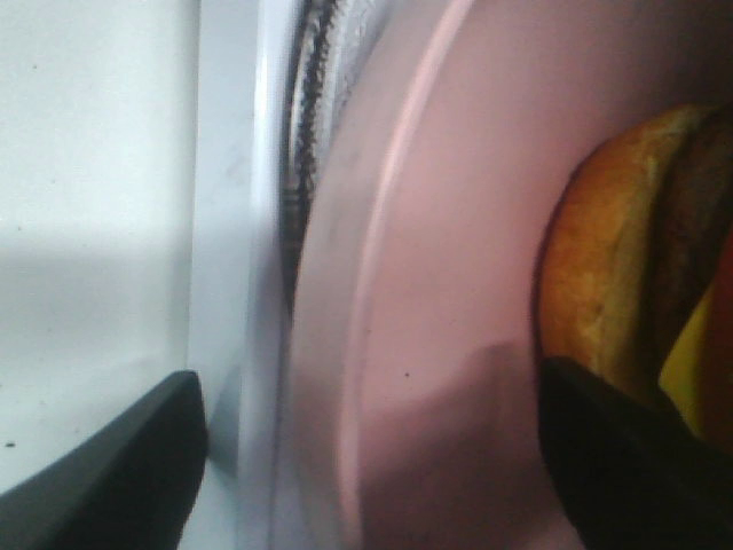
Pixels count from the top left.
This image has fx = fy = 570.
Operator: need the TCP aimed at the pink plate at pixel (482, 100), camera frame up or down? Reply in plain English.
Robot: From the wrist cam's viewpoint, getting the tool on the pink plate means going up.
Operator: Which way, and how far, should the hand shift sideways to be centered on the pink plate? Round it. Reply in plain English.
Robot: Seen from the wrist camera, the pink plate is offset from the fingertips by 1 inch right.
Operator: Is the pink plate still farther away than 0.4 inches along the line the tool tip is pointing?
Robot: Yes
